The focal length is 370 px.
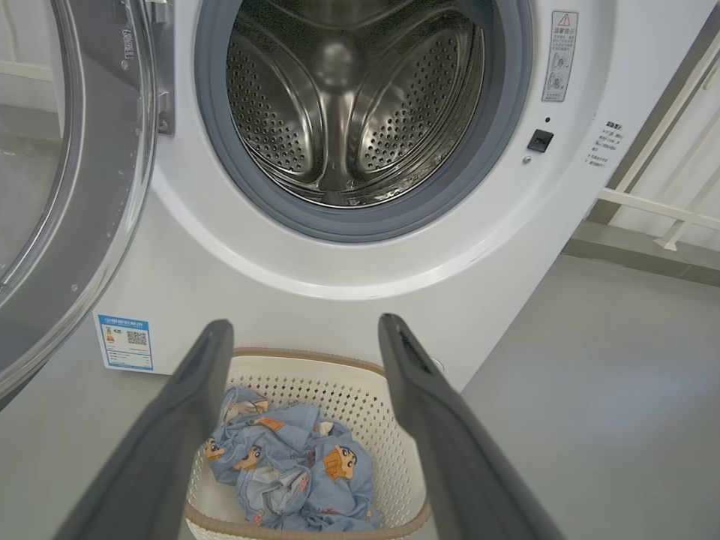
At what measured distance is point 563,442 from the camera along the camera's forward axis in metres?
0.674

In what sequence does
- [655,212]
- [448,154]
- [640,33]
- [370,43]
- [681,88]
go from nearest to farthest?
[640,33]
[448,154]
[370,43]
[681,88]
[655,212]

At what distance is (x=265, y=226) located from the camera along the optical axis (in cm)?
41.8

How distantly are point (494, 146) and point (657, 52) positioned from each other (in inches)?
6.26

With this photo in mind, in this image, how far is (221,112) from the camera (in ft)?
1.091

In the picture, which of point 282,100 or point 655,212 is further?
point 655,212

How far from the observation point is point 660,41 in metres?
0.347

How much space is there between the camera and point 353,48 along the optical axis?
0.575 m

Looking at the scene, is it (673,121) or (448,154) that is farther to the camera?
(673,121)

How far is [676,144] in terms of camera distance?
135.5cm

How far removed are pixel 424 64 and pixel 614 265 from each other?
1.243 metres

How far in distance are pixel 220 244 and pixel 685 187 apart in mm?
1712

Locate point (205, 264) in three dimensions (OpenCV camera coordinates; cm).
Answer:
(-18.1, -0.6, 41.5)

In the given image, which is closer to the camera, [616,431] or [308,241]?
[308,241]

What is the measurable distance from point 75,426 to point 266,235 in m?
0.362

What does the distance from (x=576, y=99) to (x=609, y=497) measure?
1.950 ft

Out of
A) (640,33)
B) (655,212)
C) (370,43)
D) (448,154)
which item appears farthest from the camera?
(655,212)

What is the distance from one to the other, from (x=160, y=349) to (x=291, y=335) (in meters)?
0.185

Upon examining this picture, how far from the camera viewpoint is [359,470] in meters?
0.451

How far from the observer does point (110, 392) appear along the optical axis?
49.3 centimetres

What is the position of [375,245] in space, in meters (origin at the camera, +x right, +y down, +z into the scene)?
(0.018, -0.029, 0.459)

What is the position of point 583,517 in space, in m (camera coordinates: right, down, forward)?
(0.323, 0.360, 0.568)

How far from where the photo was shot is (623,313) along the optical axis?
114.3cm
